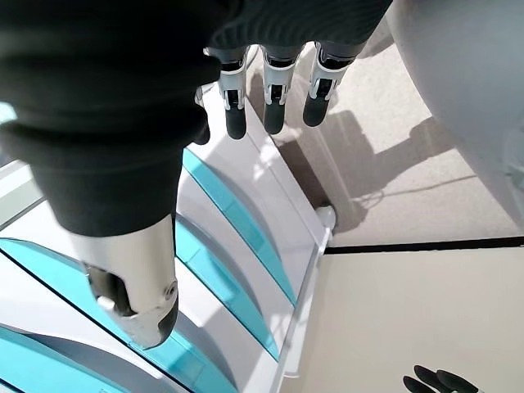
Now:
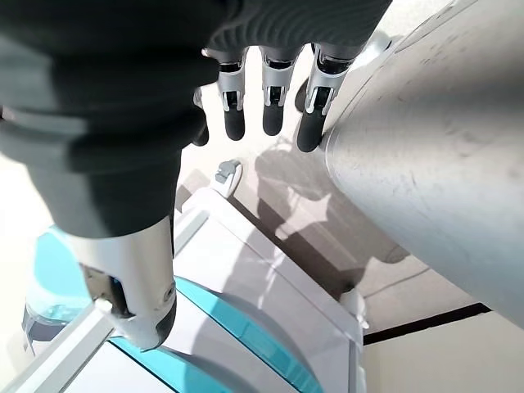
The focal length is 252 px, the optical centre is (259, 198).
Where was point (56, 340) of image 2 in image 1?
hidden
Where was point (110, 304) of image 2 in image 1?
on the gripper
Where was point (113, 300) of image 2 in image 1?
on the gripper
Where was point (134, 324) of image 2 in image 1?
on the gripper
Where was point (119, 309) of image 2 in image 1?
on the gripper
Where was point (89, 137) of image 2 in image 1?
on the gripper
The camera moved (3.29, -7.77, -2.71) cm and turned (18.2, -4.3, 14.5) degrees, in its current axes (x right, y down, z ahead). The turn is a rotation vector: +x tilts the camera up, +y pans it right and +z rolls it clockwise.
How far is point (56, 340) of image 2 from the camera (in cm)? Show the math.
In image 1: hidden, so can't triangulate
Depth ≈ 33.8 cm
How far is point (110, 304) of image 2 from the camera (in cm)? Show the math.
In image 1: it moves with the camera, so can't triangulate
Depth ≈ 6.6 cm
